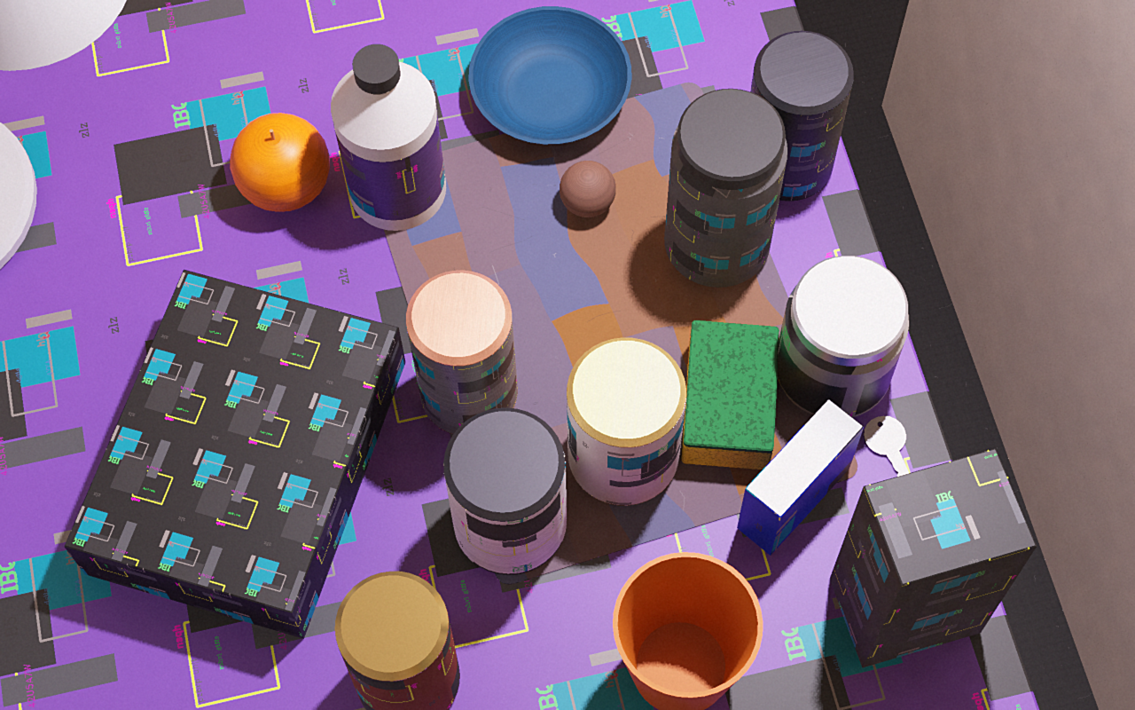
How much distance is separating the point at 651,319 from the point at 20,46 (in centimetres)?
46.4

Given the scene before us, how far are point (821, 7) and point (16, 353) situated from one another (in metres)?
1.358

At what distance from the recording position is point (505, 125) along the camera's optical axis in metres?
1.370

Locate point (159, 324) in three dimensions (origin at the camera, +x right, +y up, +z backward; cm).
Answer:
(-28.3, 2.1, -132.5)

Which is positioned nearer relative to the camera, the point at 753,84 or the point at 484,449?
the point at 484,449

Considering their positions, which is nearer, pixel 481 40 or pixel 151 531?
pixel 151 531

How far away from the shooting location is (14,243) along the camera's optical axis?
1.338 m

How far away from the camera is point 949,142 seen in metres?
2.107

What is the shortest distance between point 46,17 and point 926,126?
1.309 meters

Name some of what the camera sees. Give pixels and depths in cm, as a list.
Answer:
- can (462, 347): 118.0 cm

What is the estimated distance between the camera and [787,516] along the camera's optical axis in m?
1.203

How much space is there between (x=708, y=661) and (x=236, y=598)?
299 mm

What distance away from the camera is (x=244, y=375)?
49.04 inches

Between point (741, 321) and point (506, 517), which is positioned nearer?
point (506, 517)

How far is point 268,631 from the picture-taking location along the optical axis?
1232 mm

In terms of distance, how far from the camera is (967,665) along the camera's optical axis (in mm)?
1219

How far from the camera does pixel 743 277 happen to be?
1320 mm

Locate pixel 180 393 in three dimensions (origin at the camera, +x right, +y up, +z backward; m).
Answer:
(-0.251, -0.025, -1.241)
